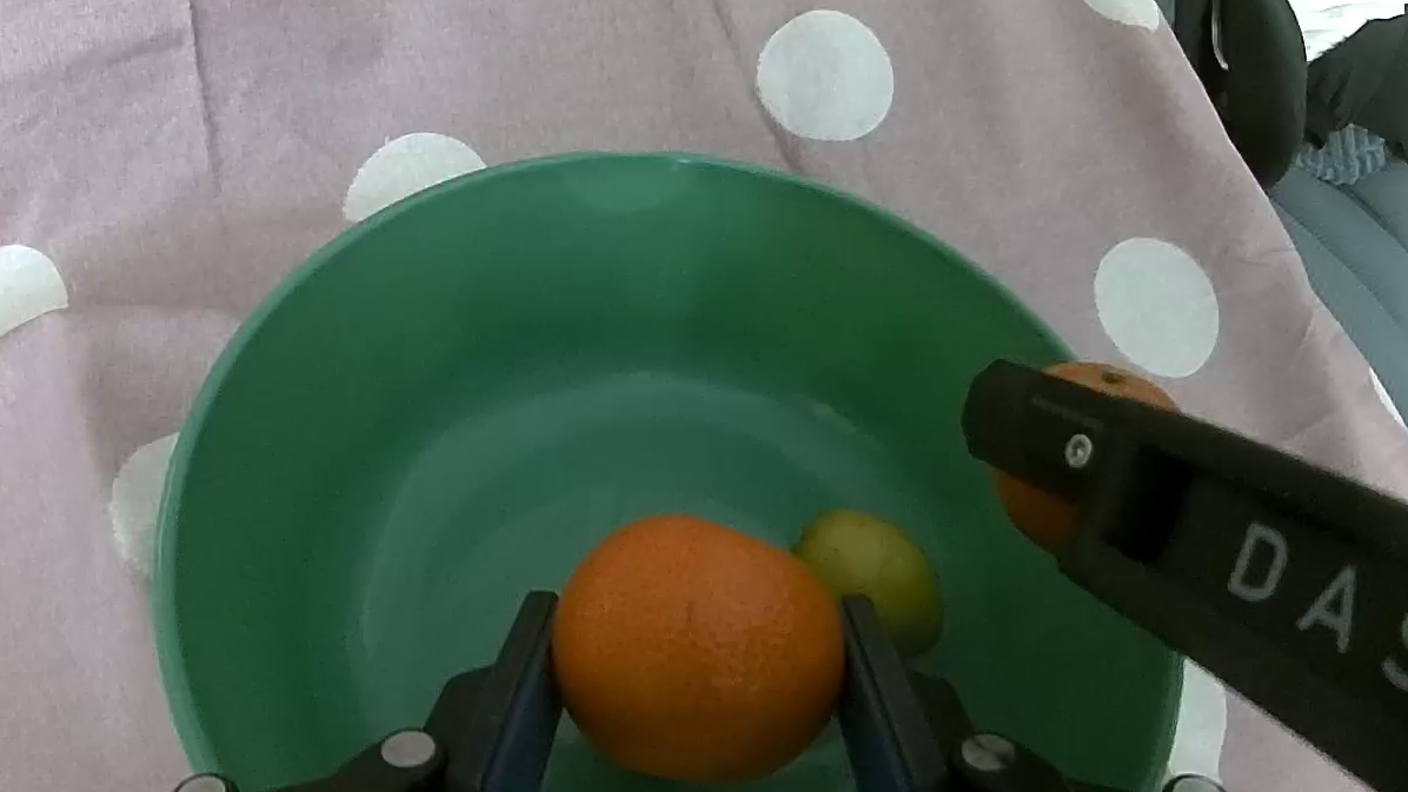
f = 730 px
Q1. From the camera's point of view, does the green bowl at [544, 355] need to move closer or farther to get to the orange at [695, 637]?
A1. Closer.

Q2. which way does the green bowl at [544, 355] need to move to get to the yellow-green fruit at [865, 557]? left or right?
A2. Right.

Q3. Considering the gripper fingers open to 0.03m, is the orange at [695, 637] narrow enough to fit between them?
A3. Nope.

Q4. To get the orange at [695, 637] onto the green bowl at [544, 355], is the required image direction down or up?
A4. Up.

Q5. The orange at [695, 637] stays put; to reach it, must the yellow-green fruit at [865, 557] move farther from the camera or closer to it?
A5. Closer.

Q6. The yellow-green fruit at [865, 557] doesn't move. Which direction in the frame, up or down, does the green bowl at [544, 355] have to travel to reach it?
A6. Down.

